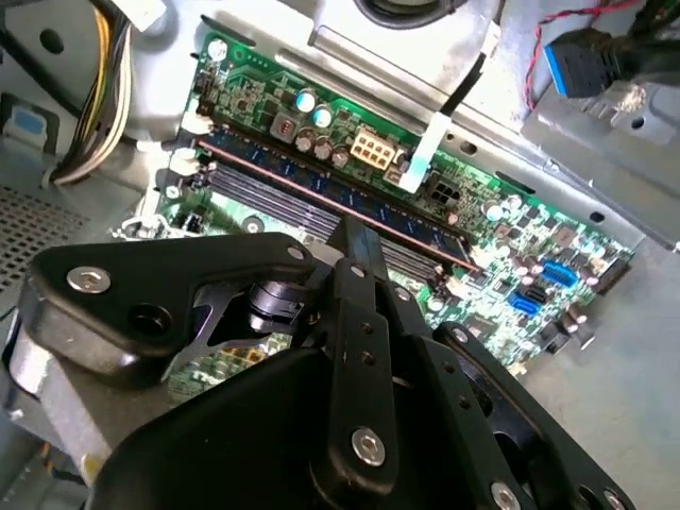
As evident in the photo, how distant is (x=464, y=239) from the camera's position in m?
0.218

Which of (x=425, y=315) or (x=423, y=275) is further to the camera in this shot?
(x=425, y=315)

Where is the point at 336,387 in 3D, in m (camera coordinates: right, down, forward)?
(0.000, 0.022, 0.071)

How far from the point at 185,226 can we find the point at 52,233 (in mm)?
60

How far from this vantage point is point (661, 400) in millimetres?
194

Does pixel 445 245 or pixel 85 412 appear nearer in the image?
pixel 85 412

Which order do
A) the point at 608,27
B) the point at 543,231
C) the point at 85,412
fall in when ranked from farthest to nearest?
1. the point at 543,231
2. the point at 608,27
3. the point at 85,412

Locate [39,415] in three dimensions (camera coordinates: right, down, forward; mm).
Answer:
(-53, 28, 73)

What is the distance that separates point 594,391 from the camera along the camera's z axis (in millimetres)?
226

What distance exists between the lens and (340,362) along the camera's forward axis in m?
0.077

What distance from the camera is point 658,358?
202 millimetres

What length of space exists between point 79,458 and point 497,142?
21.3 cm

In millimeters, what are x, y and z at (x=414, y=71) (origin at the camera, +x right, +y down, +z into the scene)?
(36, -87, 199)

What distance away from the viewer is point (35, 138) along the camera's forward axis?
0.696 ft

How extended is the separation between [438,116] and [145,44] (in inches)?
5.41

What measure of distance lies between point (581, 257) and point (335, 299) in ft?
0.616

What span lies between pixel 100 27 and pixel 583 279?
0.271m

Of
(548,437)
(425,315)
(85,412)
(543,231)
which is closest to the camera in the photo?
(85,412)

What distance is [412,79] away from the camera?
201 millimetres

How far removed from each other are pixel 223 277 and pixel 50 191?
0.506ft

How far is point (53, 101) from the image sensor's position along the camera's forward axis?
0.203 metres

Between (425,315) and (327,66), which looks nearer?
(327,66)

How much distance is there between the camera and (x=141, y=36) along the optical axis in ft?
0.622
